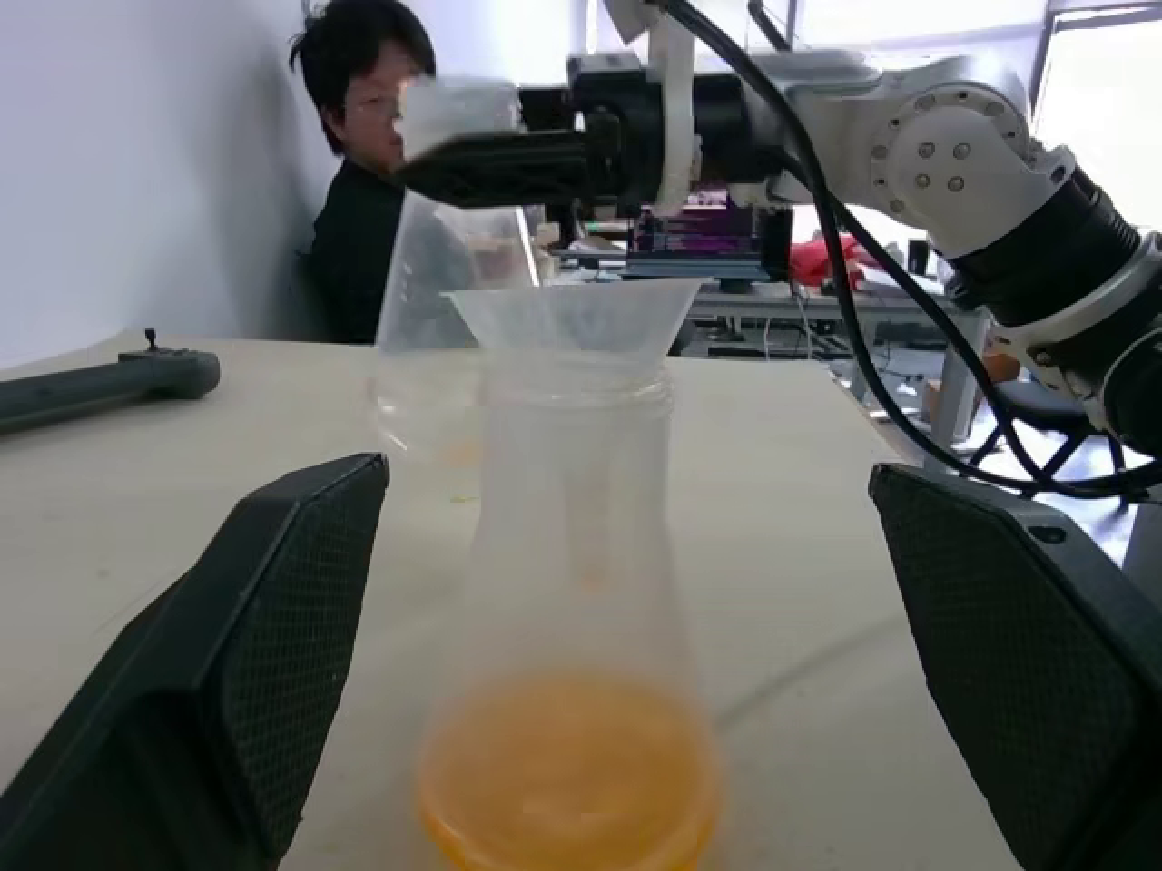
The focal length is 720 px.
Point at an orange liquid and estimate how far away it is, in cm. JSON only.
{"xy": [558, 770], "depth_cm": 21.0}
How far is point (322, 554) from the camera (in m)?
0.076
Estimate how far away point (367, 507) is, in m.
0.092
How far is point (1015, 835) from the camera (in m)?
0.070
